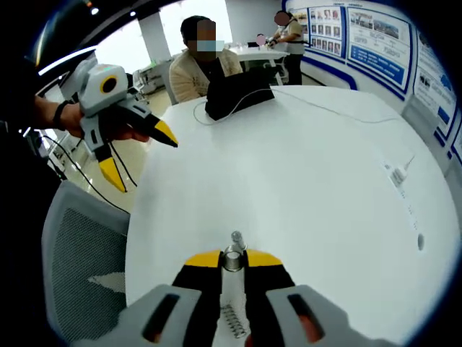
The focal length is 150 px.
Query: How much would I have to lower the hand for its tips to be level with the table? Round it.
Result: approximately 8 cm
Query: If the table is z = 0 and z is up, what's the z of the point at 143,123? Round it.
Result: approximately 13 cm
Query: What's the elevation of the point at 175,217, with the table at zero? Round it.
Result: approximately 0 cm
